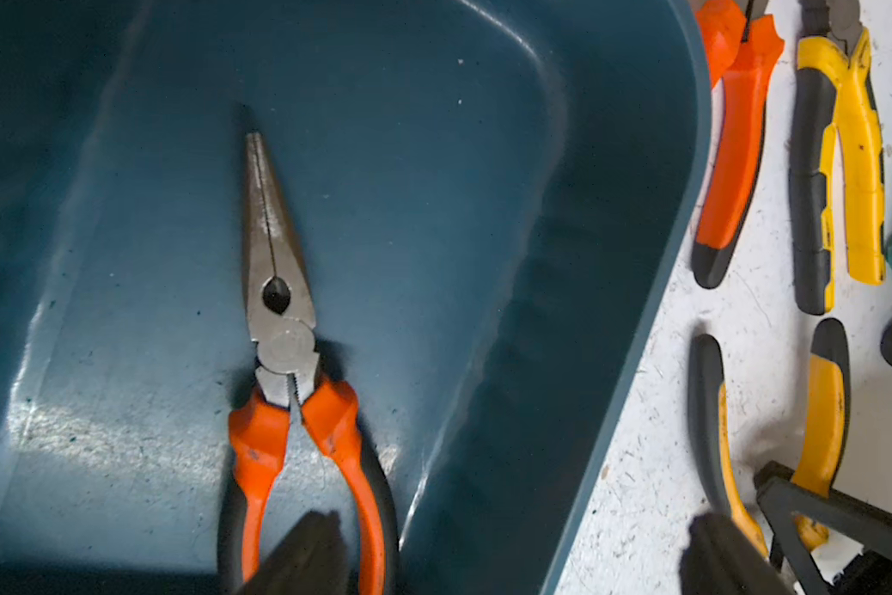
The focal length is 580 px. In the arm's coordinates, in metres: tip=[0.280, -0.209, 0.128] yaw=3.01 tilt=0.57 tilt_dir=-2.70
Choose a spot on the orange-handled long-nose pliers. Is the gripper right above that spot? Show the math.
Orange-handled long-nose pliers: at (280, 318)
Where the gripper would land: (359, 322)
Offset right in the image ≈ -0.025 m
Offset up in the image ≈ 0.009 m
Image right, in the arm's axes = (cos(yaw), sin(yaw)) = (cos(3.01), sin(3.01)) = (-0.991, 0.131)
Image up, in the arm's axes = (-sin(yaw), cos(yaw)) = (-0.131, -0.991)
Move = offset right * image right + offset up * image up = -0.025 * (-0.991, 0.131) + 0.009 * (-0.131, -0.991) = (0.024, -0.012) m
New position = tip + move = (0.280, -0.209) + (0.024, -0.012) = (0.304, -0.221) m
Distance to move = sqrt(0.024^2 + (-0.012)^2) = 0.027 m
Lined up (within 0.02 m)? 0.027 >= 0.02, so no
